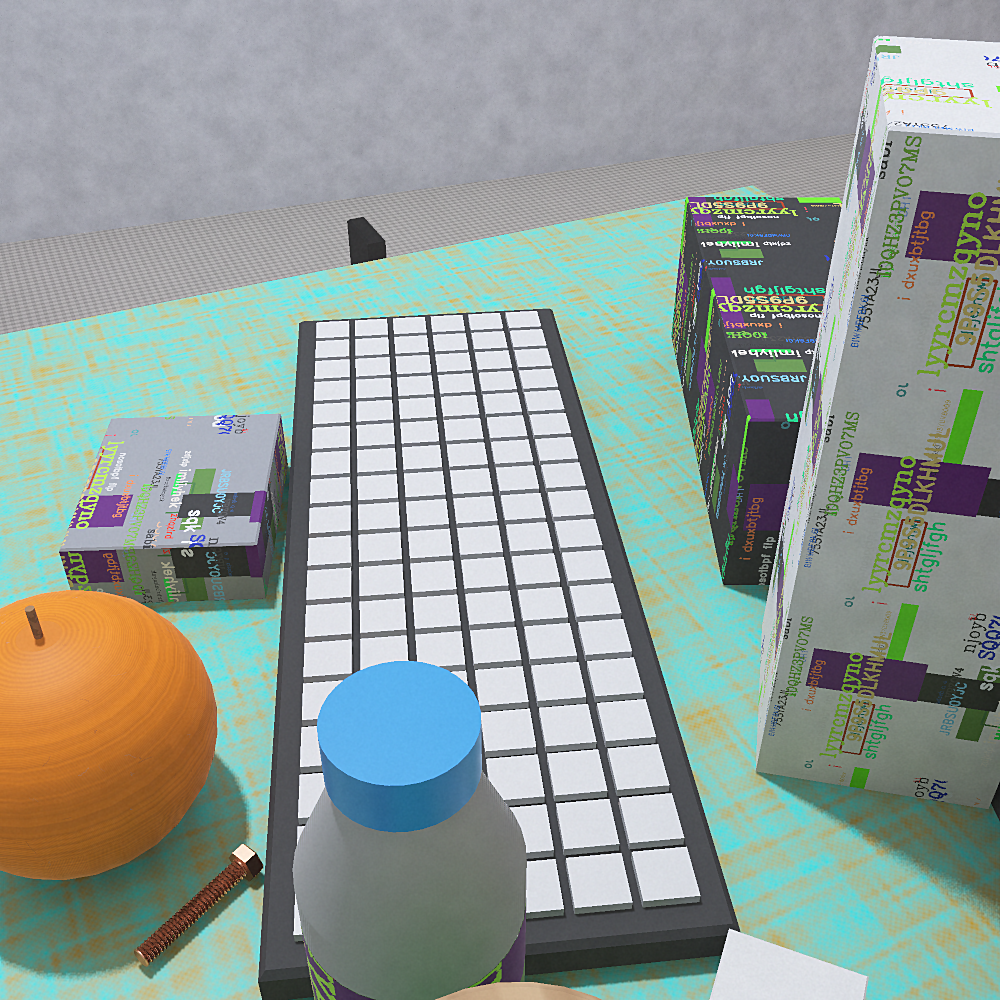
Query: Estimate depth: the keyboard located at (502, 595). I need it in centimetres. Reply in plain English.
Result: The camera is 41.4 cm from the keyboard located at (502, 595).
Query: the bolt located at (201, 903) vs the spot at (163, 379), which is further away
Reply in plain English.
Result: The spot at (163, 379) is further away.
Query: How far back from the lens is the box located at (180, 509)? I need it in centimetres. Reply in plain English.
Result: It's about 43.6 cm away.
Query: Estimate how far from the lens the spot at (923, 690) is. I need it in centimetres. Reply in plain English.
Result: It's about 33.5 cm away.
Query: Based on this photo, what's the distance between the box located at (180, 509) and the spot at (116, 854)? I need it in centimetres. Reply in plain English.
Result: Around 15.3 cm, point to point.
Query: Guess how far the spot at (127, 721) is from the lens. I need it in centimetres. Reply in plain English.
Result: The depth is 30.5 cm.
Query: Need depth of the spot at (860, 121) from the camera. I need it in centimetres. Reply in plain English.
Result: 30.4 cm, roughly.
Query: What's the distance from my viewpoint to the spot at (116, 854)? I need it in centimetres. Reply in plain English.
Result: I'd say 31.5 cm.
